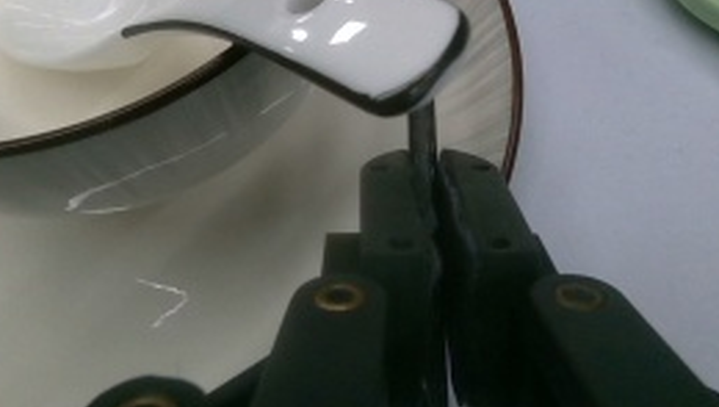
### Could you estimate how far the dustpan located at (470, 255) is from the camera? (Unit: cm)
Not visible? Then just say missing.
missing

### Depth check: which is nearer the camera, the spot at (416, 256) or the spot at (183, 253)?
the spot at (416, 256)

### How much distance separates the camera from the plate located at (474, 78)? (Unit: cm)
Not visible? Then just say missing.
approximately 14.1 centimeters

